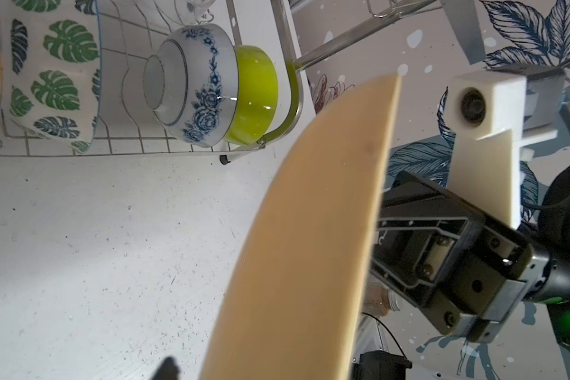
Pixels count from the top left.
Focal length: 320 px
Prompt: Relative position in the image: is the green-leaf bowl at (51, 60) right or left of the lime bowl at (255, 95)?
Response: left

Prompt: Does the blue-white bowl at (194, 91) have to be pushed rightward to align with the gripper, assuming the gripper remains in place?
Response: yep

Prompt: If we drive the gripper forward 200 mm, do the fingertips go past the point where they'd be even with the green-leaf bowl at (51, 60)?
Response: yep

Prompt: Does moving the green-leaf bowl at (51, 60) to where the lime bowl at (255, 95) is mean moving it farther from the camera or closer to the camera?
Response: farther

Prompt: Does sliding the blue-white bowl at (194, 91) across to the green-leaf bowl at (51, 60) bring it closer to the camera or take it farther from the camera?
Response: closer

